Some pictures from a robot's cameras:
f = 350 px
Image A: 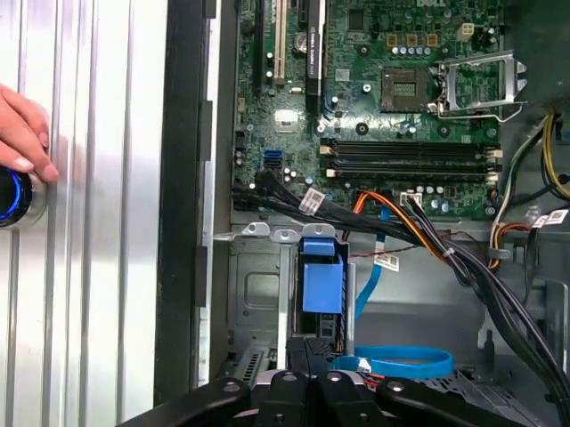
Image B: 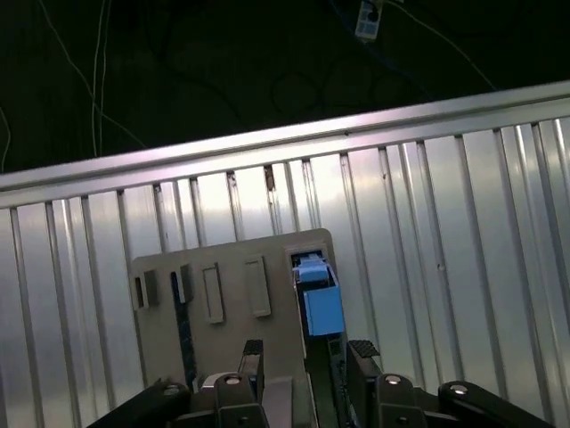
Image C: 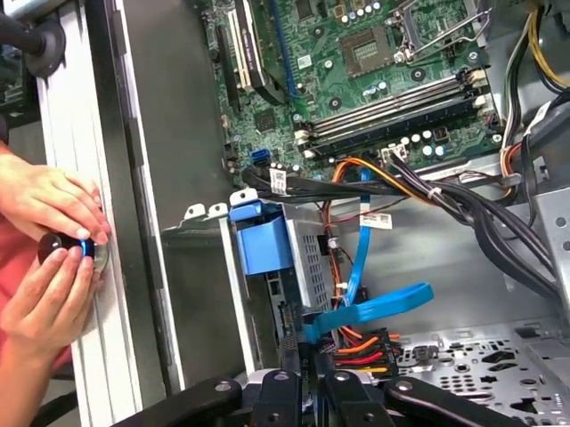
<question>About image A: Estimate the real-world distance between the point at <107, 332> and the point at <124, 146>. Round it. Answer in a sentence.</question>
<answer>I get 19 cm.</answer>
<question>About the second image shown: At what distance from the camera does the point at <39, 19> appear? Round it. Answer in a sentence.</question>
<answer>I'd estimate 127 cm.</answer>
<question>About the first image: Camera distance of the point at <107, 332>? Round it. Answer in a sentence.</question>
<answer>It's 36 cm away.</answer>
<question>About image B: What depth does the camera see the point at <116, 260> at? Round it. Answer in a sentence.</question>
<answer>It's roughly 37 cm from the lens.</answer>
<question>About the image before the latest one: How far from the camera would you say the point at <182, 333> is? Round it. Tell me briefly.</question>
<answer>Depth: 34 cm.</answer>
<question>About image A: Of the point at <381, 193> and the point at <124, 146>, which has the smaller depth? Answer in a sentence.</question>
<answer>That would be the point at <381, 193>.</answer>
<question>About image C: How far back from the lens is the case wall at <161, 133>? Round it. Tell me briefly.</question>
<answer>Roughly 25 cm from the viewpoint.</answer>
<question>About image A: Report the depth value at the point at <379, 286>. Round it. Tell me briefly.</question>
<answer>About 35 cm from the camera.</answer>
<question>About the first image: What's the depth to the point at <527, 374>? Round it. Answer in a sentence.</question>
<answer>It's 28 cm away.</answer>
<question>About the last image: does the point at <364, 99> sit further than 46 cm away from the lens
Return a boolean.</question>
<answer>false</answer>
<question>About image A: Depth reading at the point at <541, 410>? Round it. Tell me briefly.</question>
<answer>About 26 cm.</answer>
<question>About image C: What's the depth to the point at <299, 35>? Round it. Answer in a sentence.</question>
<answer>The depth is 35 cm.</answer>
